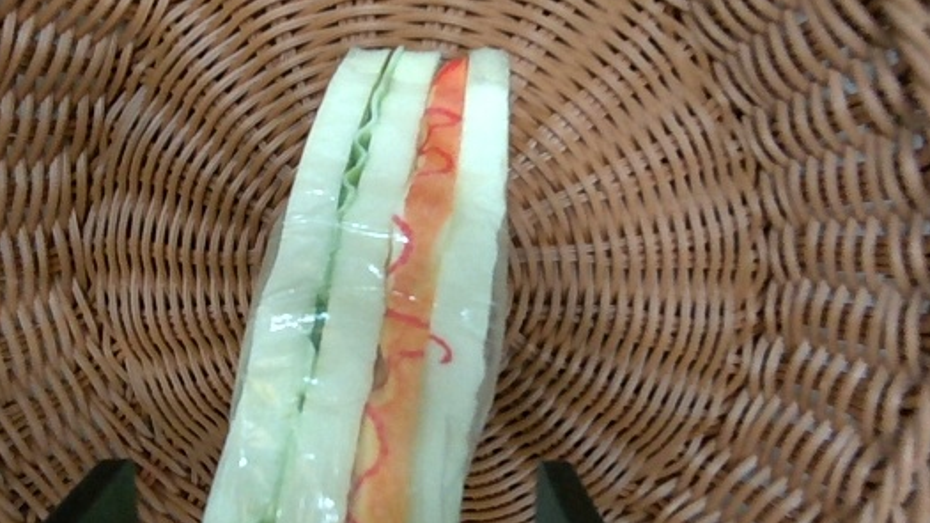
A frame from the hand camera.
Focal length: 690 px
Looking at this frame, how far are the fingertips from the basket weave near 707,263 (mm)?
Answer: 125 millimetres
Tell me the horizontal and vertical moves to align the end effector with the sandwich near 369,403. Use mm.
Answer: 7 millimetres to the right, 27 millimetres up
